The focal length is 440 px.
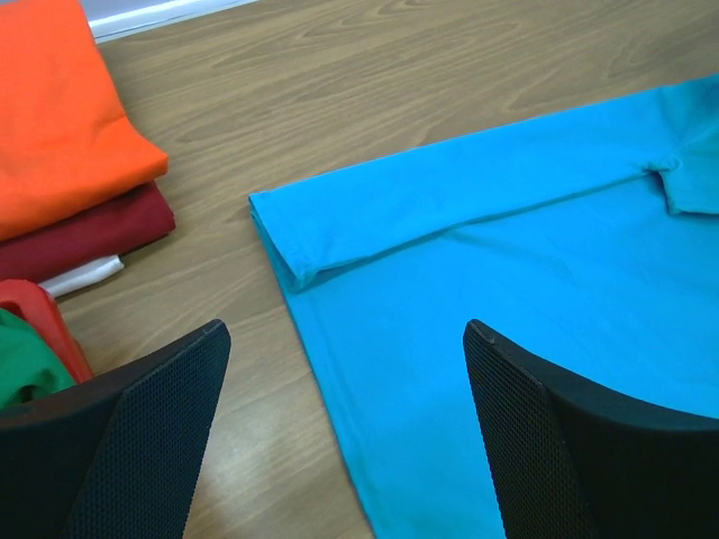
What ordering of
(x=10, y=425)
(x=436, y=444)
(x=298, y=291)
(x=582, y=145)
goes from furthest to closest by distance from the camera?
(x=582, y=145), (x=298, y=291), (x=436, y=444), (x=10, y=425)

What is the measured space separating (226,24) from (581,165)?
0.38 meters

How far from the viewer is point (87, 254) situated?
0.30 metres

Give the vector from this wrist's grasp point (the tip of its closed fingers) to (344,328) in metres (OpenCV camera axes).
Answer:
(-0.007, 0.022, 0.185)

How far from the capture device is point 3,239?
0.907 feet

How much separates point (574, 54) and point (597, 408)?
52.3 cm

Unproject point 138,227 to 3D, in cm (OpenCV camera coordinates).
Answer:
(-16.1, -3.4, 31.5)

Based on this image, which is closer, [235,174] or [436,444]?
[436,444]

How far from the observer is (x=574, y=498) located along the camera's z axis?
2.89 inches

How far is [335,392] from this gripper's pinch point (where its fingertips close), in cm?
18.0

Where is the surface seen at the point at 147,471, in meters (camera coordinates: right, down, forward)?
(-0.047, 0.043, 0.095)

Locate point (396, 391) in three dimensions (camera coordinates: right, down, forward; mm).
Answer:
(24, 85, 320)

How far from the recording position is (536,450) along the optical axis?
0.09 meters

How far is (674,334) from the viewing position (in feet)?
1.18

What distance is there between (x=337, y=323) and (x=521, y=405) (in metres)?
0.24

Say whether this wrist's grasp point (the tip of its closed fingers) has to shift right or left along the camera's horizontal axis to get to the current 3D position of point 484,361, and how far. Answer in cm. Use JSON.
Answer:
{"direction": "right", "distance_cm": 4.2}

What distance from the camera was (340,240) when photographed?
0.36 metres

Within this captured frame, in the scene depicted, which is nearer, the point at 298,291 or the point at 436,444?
the point at 436,444

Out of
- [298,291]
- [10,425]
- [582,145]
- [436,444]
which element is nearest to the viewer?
[10,425]

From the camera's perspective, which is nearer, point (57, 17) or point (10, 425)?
point (10, 425)

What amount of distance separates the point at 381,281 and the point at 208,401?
0.23m

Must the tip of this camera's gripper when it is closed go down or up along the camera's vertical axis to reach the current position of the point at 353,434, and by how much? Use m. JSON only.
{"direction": "down", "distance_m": 0.092}

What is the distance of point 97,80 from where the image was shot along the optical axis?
1.102 ft

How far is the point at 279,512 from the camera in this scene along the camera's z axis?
285mm

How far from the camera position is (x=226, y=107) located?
405mm

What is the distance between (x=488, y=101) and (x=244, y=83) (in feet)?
0.79

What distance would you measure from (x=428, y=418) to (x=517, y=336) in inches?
3.81
